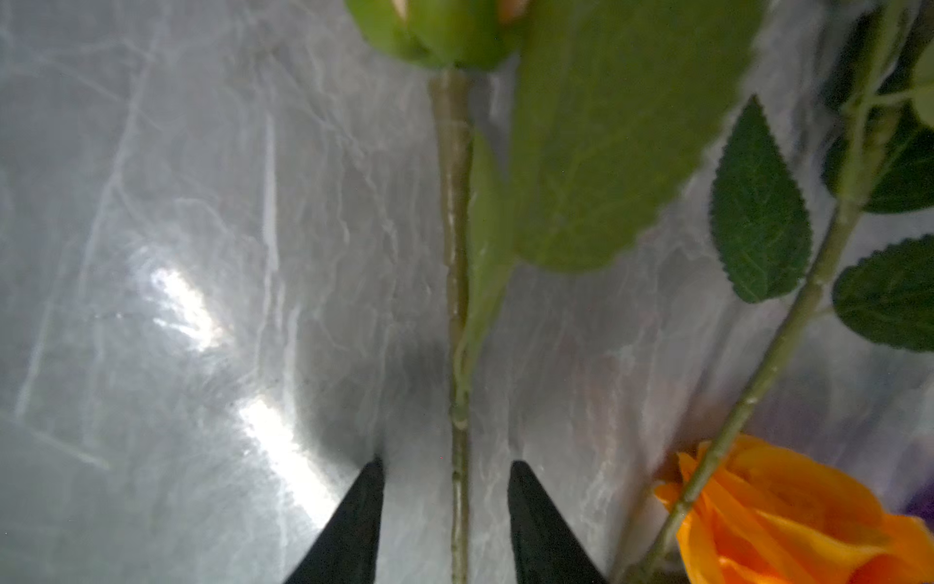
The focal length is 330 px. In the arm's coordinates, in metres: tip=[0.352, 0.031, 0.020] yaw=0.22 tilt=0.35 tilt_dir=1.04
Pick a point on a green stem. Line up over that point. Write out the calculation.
Green stem: pixel (757, 386)
Spot straight below the gripper: (439, 465)
Offset right in the picture ≈ 0.094 m
Offset up in the picture ≈ 0.024 m
Picture right, in the arm's axes = (cos(yaw), sin(yaw)) = (cos(0.22), sin(0.22)) = (0.976, 0.218)
Picture up, in the arm's axes = (-sin(yaw), cos(yaw)) = (-0.218, 0.976)
Move = offset right * picture right + offset up * picture up = 0.094 * (0.976, 0.218) + 0.024 * (-0.218, 0.976) = (0.087, 0.044) m
Target = tip + move = (0.352, 0.031) + (0.087, 0.044) = (0.439, 0.075) m
Distance to move = sqrt(0.087^2 + 0.044^2) = 0.097 m
Lined up already (within 0.02 m)? 0.097 >= 0.02, so no
